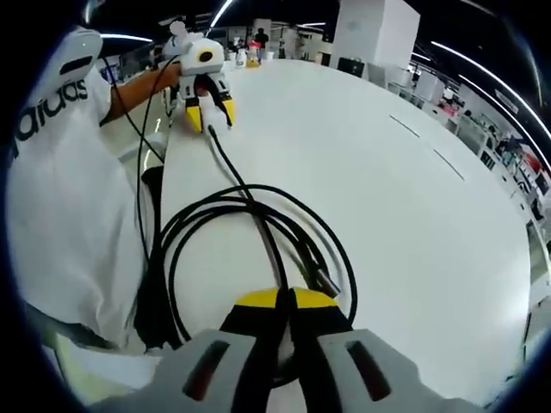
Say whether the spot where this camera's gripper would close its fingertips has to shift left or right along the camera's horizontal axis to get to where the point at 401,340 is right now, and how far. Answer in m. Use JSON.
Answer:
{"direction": "right", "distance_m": 0.087}

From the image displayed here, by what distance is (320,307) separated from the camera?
0.08 meters

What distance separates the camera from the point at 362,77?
2119mm

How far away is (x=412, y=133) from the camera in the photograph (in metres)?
0.38

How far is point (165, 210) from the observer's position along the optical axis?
6.37 inches

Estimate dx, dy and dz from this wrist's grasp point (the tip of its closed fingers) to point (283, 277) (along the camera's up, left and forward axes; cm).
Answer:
(0.5, 1.3, 0.2)

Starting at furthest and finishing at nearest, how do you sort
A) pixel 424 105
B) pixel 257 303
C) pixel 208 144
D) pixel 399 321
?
pixel 424 105 → pixel 208 144 → pixel 399 321 → pixel 257 303

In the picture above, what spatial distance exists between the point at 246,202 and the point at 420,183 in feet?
0.88

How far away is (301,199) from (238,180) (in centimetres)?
7.0

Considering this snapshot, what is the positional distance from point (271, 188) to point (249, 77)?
68.6 centimetres

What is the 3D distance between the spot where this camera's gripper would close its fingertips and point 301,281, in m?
0.008

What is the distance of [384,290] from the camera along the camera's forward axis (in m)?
0.13

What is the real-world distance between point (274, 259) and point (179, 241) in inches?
3.43

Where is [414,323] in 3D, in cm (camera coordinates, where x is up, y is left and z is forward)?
(-10.3, -11.6, 10.8)

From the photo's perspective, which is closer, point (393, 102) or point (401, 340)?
point (401, 340)

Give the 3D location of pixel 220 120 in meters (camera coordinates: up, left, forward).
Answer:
(0.135, 0.098, 0.240)

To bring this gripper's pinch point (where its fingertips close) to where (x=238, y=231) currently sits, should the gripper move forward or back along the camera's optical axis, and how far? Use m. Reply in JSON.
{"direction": "forward", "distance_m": 0.029}

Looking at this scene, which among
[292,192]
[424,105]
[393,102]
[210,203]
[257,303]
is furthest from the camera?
[424,105]

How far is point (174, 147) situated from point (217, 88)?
5.14 inches

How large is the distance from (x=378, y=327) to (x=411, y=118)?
724 millimetres

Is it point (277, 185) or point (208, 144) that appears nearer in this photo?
point (277, 185)

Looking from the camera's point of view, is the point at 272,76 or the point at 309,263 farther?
the point at 272,76

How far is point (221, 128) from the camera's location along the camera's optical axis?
249 mm

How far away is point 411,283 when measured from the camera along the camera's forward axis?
13.4 centimetres

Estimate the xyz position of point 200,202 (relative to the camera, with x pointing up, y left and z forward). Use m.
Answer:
(0.006, 0.079, 0.156)

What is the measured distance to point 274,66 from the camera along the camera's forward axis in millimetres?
883

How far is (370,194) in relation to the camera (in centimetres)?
20.2
